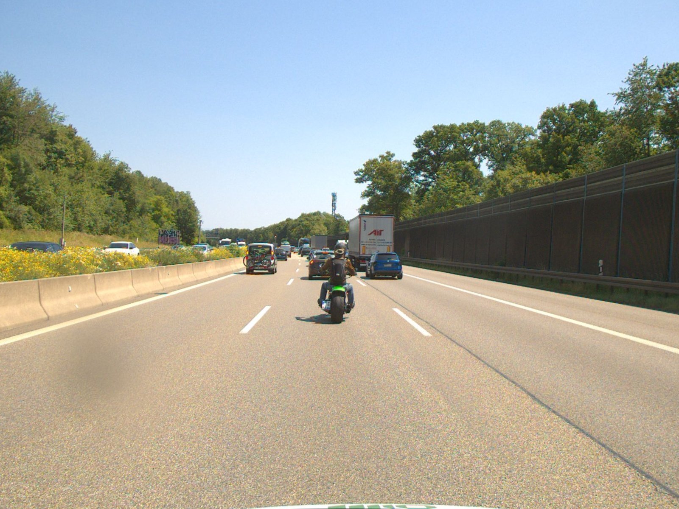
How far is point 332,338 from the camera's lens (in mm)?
11942

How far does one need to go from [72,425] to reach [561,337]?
8947 mm

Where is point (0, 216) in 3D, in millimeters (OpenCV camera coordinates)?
(-34741, -3752, 70562)

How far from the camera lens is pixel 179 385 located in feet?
25.1

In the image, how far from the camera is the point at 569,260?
32319 mm

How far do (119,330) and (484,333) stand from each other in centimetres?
693

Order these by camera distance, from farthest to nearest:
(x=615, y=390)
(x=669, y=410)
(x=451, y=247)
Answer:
1. (x=451, y=247)
2. (x=615, y=390)
3. (x=669, y=410)

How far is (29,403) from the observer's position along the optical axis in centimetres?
681

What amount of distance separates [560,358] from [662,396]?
257cm

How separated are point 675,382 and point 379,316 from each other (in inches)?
342

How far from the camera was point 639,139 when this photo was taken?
74480 millimetres

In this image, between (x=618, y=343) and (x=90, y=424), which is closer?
(x=90, y=424)

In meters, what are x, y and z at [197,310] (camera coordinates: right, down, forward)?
(-3.56, 1.34, 17.17)

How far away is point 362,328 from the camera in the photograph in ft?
44.2

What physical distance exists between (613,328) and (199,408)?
1025 centimetres

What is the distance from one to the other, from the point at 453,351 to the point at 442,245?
177 feet

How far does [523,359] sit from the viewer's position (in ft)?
32.8

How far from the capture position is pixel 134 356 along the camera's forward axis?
32.5ft

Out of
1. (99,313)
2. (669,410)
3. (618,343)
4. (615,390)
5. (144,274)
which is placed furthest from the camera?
(144,274)

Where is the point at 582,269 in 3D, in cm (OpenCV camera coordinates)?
(1093, 64, 3078)

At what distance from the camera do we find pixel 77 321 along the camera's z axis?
14.3 meters

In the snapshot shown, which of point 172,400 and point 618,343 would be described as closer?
point 172,400

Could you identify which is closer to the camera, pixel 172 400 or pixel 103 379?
pixel 172 400
